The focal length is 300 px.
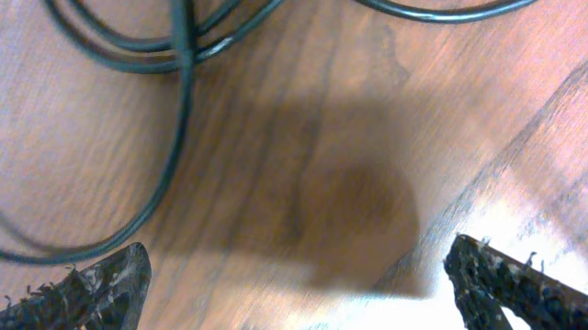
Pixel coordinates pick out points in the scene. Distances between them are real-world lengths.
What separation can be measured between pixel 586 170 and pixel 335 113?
0.091 m

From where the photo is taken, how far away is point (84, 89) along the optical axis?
0.140 metres

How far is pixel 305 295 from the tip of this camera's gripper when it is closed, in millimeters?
33

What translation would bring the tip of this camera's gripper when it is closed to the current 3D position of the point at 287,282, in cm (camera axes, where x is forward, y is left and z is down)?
(2.7, 0.2, 1.4)

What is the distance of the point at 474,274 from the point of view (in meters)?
0.081

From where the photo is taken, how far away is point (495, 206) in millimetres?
109

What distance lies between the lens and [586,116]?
105mm

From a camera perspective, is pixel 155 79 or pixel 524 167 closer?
pixel 524 167

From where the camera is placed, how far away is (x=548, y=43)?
0.352ft

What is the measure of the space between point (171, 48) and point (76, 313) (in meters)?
0.109

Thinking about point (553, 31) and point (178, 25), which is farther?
point (178, 25)

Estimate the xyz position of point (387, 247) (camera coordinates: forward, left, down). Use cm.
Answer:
(11.6, -3.7, 3.3)

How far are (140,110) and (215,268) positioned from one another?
7.8 cm

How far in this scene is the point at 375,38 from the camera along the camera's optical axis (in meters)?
0.118

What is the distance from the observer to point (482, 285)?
7.8cm

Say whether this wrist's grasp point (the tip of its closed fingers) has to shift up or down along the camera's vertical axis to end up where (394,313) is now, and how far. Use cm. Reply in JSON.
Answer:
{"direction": "down", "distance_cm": 2.3}

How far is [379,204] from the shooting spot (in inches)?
4.58

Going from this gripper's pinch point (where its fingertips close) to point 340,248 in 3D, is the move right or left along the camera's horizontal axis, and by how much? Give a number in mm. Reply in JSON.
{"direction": "right", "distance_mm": 20}

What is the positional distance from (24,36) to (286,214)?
0.511 feet

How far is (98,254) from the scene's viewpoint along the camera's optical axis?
137mm

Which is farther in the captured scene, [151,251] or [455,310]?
[151,251]

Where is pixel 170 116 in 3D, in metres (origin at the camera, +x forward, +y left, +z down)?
(0.132, 0.054, -0.021)

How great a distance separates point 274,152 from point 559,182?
4.15 inches

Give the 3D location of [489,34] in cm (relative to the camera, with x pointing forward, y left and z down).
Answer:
(11.1, -7.4, -4.9)

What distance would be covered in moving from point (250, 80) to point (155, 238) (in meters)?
0.082
